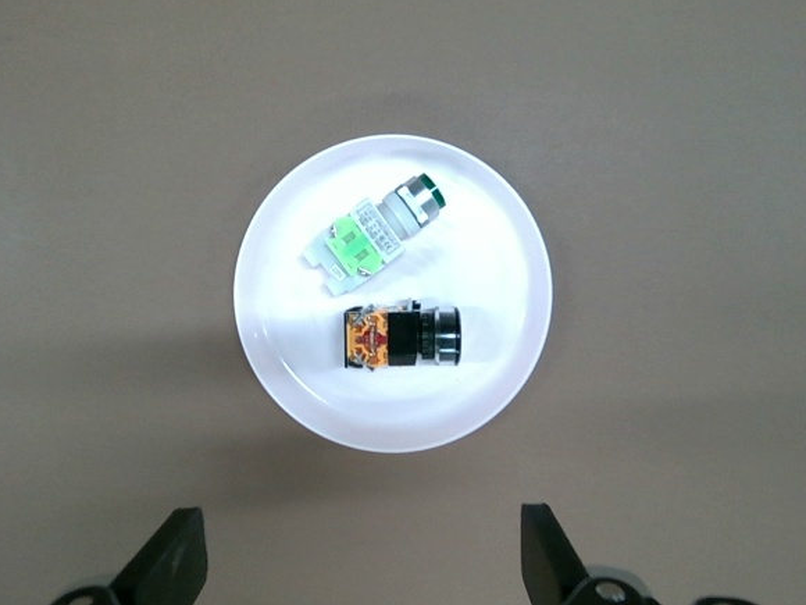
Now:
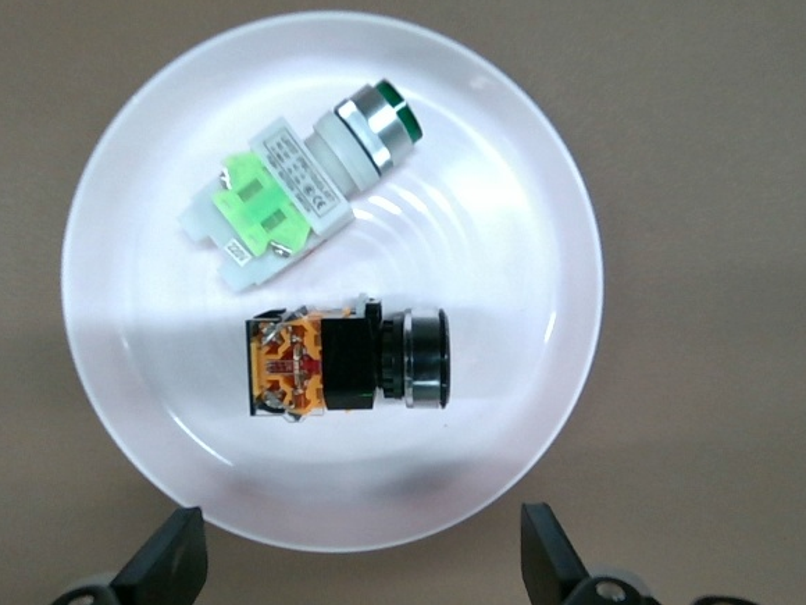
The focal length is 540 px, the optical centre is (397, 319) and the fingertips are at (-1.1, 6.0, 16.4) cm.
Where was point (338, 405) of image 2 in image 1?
[395, 362]
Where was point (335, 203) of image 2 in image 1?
[397, 246]
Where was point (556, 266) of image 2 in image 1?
[525, 282]
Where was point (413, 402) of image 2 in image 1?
[439, 362]
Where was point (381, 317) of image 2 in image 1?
[421, 311]
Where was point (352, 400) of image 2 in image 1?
[403, 360]
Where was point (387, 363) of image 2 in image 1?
[424, 338]
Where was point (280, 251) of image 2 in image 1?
[363, 272]
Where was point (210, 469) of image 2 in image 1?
[313, 403]
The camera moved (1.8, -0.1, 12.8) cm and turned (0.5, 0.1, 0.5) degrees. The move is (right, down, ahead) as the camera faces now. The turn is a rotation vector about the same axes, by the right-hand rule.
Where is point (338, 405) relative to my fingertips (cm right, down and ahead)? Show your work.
In image 1: (395, 362)
Lens distortion: small
Corrected for the turn = (395, 362) rotated by (-0.5, -0.1, -0.5) degrees = (394, 367)
Parallax in x = 394 - 338 = 56 px
Pixels from centre = 394 - 397 = -3 px
Depth = (focal length · move right - pixels from centre · move ahead) / parallax = (540 · 1.8 - (-3) · 12.8) / 56 = (972 - (-38.4)) / 56 = 1010.4 / 56 = 18.0 cm
Right of the camera = (x - centre x) · depth / focal length = (338 - 397) · 18.0 / 540 = -2.0 cm
Down from the camera = (y - centre y) · depth / focal length = (405 - 319) · 18.0 / 540 = 2.9 cm
Offset = (right, down, depth) - fingertips = (-2.0, 2.9, 18.0) - (-1.1, 6.0, 16.4) = (-0.9, -3.1, 1.6) cm
Between the fingers? no
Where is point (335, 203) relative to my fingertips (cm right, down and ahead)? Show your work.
In image 1: (397, 246)
Lens distortion: small
Corrected for the turn = (397, 246) rotated by (-0.5, -0.1, -0.5) degrees = (395, 251)
Parallax in x = 395 - 335 = 60 px
Pixels from centre = 395 - 397 = -2 px
Depth = (focal length · move right - pixels from centre · move ahead) / parallax = (540 · 1.8 - (-2) · 12.8) / 60 = (972 - (-25.6)) / 60 = 997.6 / 60 = 16.6 cm
Right of the camera = (x - centre x) · depth / focal length = (335 - 397) · 16.6 / 540 = -1.9 cm
Down from the camera = (y - centre y) · depth / focal length = (203 - 319) · 16.6 / 540 = -3.6 cm
Offset = (right, down, depth) - fingertips = (-1.9, -3.6, 16.6) - (-1.1, 6.0, 16.4) = (-0.8, -9.6, 0.2) cm
Between the fingers? no
